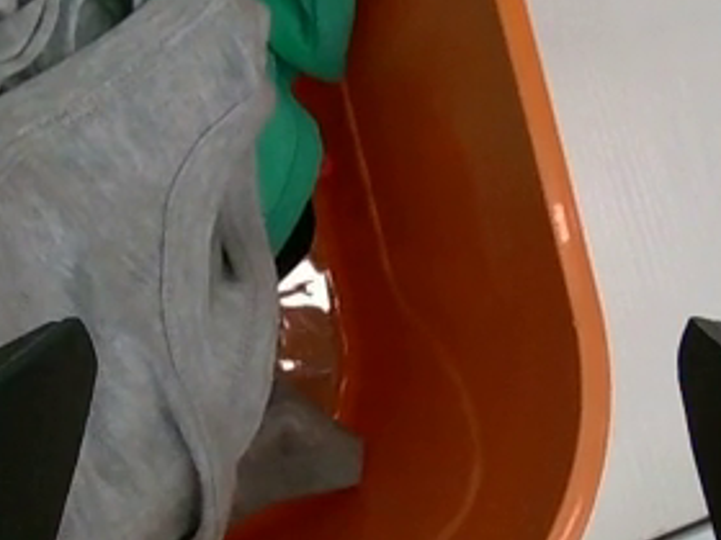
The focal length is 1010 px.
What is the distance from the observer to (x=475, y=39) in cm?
25.1

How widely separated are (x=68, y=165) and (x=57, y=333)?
0.095 metres

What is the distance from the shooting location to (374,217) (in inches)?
13.19

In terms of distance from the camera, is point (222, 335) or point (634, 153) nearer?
point (222, 335)

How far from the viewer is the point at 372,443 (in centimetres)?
34.1

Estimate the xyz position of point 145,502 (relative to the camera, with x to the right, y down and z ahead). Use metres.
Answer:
(-0.049, 0.053, 0.236)

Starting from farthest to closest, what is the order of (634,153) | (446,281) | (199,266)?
1. (634,153)
2. (446,281)
3. (199,266)

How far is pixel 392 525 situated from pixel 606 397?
0.085 metres

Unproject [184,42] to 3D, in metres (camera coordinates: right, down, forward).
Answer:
(-0.043, -0.055, 0.243)

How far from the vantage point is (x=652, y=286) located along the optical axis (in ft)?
1.426

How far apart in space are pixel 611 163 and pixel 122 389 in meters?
0.275

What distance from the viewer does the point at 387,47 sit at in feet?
0.969

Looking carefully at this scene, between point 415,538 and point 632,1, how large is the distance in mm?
276

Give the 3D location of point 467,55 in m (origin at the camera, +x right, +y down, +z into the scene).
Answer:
(0.027, -0.055, 0.255)

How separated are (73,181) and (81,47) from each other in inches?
1.40

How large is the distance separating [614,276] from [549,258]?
0.654 feet

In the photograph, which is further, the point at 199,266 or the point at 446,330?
the point at 446,330

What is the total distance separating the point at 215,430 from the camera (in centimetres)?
24.8

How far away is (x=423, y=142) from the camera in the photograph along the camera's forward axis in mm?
289

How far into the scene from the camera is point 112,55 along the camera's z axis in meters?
0.234

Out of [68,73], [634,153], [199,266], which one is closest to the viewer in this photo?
[68,73]

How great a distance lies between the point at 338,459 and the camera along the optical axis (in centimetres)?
32.7
